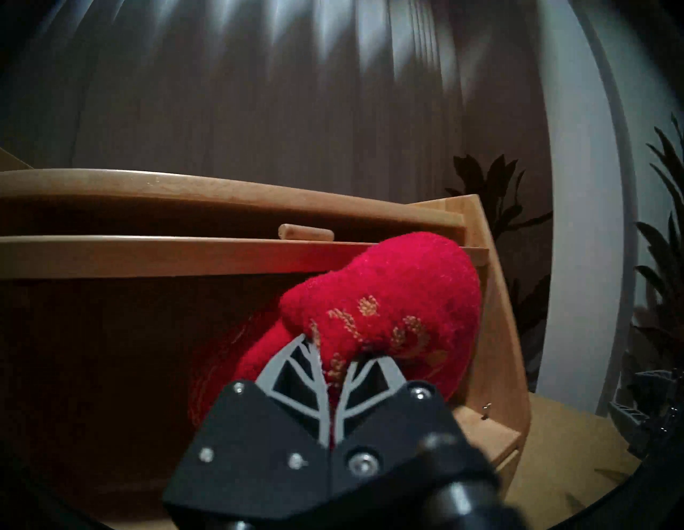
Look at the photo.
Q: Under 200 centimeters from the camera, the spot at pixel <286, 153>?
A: yep
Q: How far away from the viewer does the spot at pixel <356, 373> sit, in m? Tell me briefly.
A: Looking through the camera, the spot at pixel <356, 373> is about 0.094 meters away.
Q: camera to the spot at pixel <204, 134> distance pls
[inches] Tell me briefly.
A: The spot at pixel <204, 134> sits 35.6 inches from the camera.
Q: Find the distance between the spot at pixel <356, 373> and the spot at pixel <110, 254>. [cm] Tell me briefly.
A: The spot at pixel <356, 373> and the spot at pixel <110, 254> are 10.9 centimeters apart.
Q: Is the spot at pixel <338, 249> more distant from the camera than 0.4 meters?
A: nope
